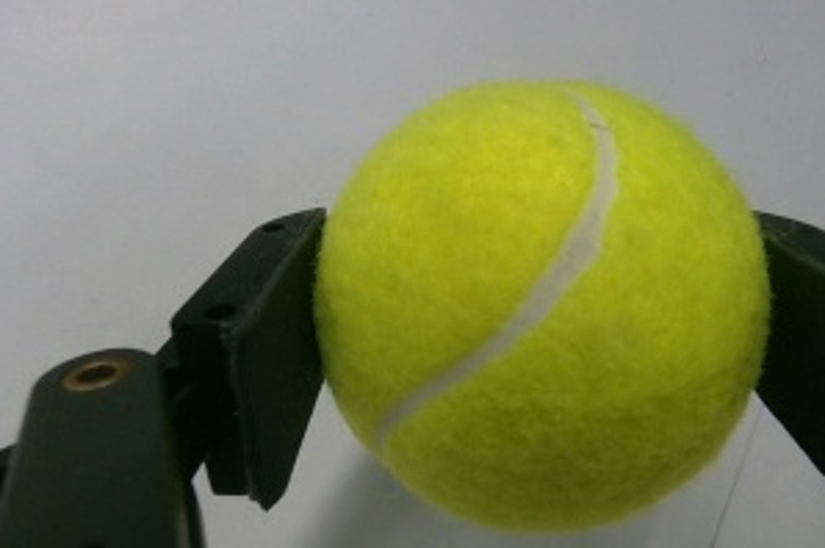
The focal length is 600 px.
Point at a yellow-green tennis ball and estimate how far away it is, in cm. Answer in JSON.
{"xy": [544, 289], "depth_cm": 7.1}
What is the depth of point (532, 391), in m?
0.073
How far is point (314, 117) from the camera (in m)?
0.188
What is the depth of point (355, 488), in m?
0.140
